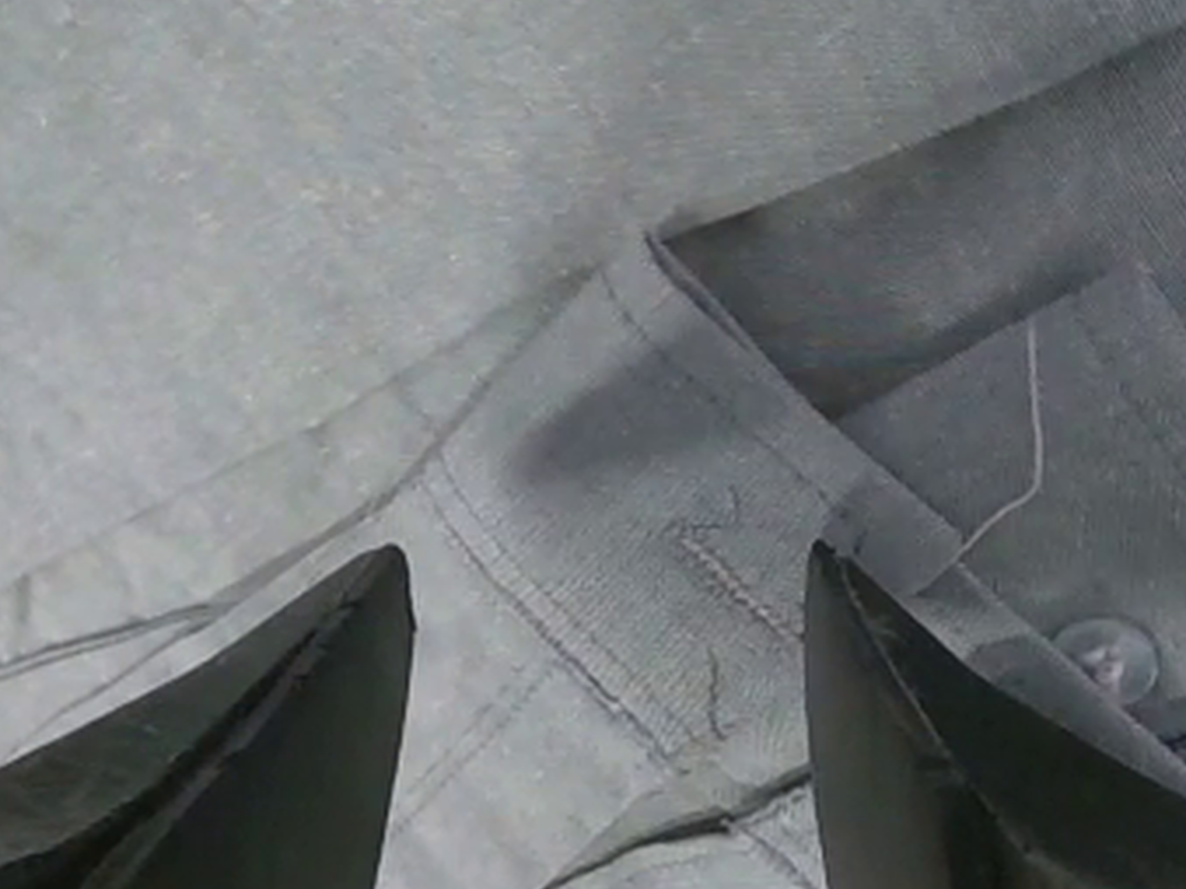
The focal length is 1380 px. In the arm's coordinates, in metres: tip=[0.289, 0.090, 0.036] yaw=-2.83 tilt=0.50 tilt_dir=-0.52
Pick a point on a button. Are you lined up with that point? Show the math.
Button: at (1107, 649)
Spot straight below the gripper: (662, 499)
Offset right in the image ≈ 0.052 m
Offset up in the image ≈ -0.007 m
Image right, in the arm's axes = (cos(yaw), sin(yaw)) = (cos(-2.83), sin(-2.83)) = (-0.952, -0.307)
Image up, in the arm's axes = (-sin(yaw), cos(yaw)) = (0.307, -0.952)
Move = offset right * image right + offset up * image up = 0.052 * (-0.952, -0.307) + (-0.007) * (0.307, -0.952) = (-0.052, -0.009) m
Goal = tip + move = (0.289, 0.090) + (-0.052, -0.009) = (0.237, 0.081) m
Length of the move = sqrt((-0.052)^2 + (-0.009)^2) = 0.053 m
Lined up (within 0.02 m)? 0.053 >= 0.02, so no
